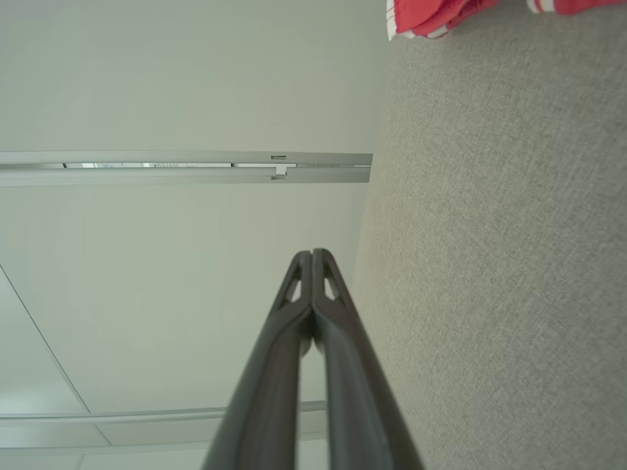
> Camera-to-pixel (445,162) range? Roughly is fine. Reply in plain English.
Its depth is about 23 cm.
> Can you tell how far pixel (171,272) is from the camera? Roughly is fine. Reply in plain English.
Roughly 81 cm.
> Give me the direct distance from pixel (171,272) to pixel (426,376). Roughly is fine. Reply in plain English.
Around 71 cm, point to point.
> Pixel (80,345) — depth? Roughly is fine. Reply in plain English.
It's about 89 cm away.
